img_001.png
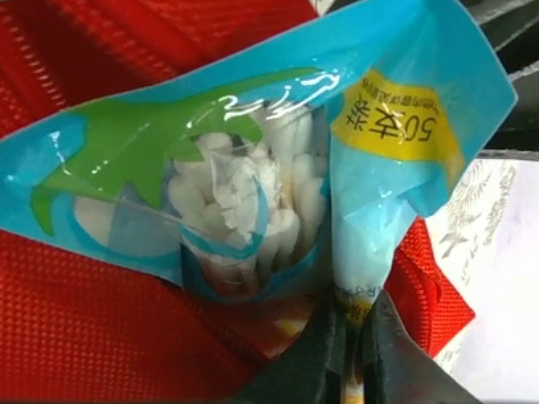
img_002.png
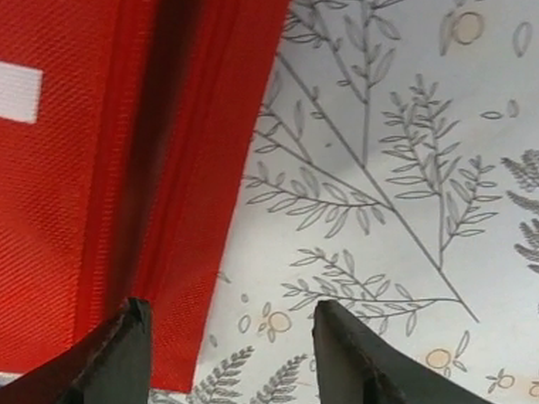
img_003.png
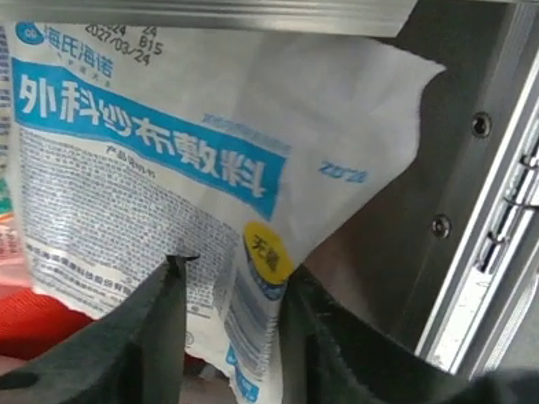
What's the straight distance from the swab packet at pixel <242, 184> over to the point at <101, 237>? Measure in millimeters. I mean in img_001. Around 31 mm, point to point.
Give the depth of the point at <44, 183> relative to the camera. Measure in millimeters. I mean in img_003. About 149 mm from the camera.
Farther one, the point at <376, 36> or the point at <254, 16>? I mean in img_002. Farther: the point at <376, 36>
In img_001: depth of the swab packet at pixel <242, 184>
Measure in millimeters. It's 112 mm away.
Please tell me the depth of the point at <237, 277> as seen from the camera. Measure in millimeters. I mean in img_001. Roughly 123 mm from the viewpoint.
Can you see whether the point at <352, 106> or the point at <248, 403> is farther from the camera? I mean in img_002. The point at <248, 403> is further away.
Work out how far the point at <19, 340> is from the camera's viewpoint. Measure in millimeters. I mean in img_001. 141 mm.
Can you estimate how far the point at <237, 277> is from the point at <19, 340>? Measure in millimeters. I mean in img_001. I get 57 mm.
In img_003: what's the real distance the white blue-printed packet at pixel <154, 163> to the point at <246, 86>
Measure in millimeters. About 33 mm apart.
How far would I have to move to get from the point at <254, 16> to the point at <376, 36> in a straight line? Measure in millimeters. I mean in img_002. It comes to 36 mm.
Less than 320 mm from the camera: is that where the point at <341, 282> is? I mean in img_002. Yes
